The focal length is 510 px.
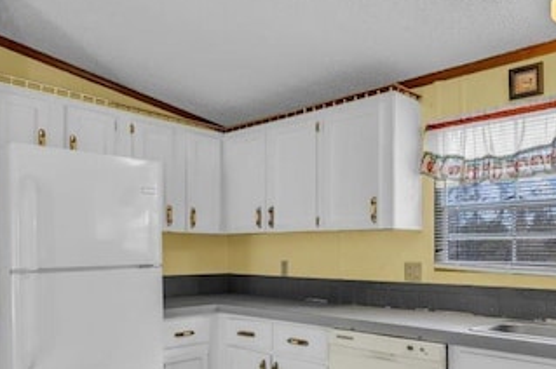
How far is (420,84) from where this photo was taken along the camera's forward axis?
3.19 m

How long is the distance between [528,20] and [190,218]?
7.65 ft

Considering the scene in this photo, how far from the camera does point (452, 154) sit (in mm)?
3025

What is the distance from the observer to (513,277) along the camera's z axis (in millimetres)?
2732

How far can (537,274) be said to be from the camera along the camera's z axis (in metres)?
2.65

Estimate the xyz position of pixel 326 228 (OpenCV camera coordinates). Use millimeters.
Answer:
(304, 293, 3229)

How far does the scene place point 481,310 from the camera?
2790 millimetres

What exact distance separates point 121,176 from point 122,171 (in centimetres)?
3

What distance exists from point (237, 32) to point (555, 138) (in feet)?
5.68

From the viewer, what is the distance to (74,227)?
2.42m

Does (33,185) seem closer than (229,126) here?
Yes

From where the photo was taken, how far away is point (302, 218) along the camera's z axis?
3354mm

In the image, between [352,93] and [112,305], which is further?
[352,93]

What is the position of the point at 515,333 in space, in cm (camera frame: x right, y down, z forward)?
(111, 71, 237)

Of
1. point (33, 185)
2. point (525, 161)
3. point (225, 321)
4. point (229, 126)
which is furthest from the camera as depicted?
point (229, 126)

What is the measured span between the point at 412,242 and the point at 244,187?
4.15 ft

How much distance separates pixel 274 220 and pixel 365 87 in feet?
3.40

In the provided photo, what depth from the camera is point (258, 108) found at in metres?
3.79

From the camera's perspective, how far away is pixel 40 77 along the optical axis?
3.31 m

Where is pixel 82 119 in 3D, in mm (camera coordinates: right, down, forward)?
(-1179, -379, 3124)

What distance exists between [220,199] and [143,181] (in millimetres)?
1172

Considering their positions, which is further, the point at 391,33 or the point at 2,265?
the point at 391,33

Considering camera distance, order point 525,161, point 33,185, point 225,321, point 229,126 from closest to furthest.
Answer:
point 33,185
point 525,161
point 225,321
point 229,126
